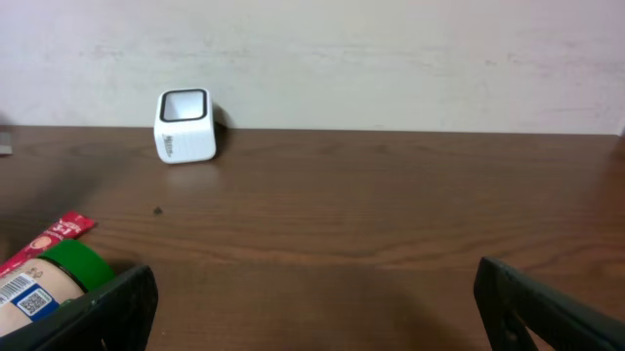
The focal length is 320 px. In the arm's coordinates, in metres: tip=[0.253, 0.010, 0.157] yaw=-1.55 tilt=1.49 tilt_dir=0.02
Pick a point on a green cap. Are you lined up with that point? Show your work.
Green cap: at (76, 258)
Spot straight below the gripper: below the picture
Gap right in the picture ≈ -0.182 m
Gap up in the picture ≈ 0.112 m
Picture right, in the arm's axes = (cos(yaw), sin(yaw)) = (cos(-1.55), sin(-1.55)) = (0.021, -1.000)
Picture up, in the arm's axes = (-sin(yaw), cos(yaw)) = (1.000, 0.021)
Move = gap right × picture right + gap up × picture up = -0.182 × (0.021, -1.000) + 0.112 × (1.000, 0.021) = (0.108, 0.184) m
New position = tip + move = (0.253, 0.010) + (0.108, 0.184) = (0.361, 0.194) m
Length of the move = √(0.108² + 0.184²) = 0.213 m
Lined up (within 0.02 m)? 0.213 ≥ 0.02, so no
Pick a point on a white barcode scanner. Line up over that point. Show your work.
White barcode scanner: at (183, 123)
Spot straight below the gripper: below the picture
Gap right in the picture ≈ -0.193 m
Gap up in the picture ≈ 0.381 m
Picture right, in the arm's axes = (cos(yaw), sin(yaw)) = (cos(-1.55), sin(-1.55)) = (0.021, -1.000)
Picture up, in the arm's axes = (-sin(yaw), cos(yaw)) = (1.000, 0.021)
Move = gap right × picture right + gap up × picture up = -0.193 × (0.021, -1.000) + 0.381 × (1.000, 0.021) = (0.377, 0.201) m
New position = tip + move = (0.253, 0.010) + (0.377, 0.201) = (0.630, 0.211) m
Length of the move = √(0.377² + 0.201²) = 0.427 m
Lined up to begin with (within 0.02 m)? 0.427 ≥ 0.02, so no
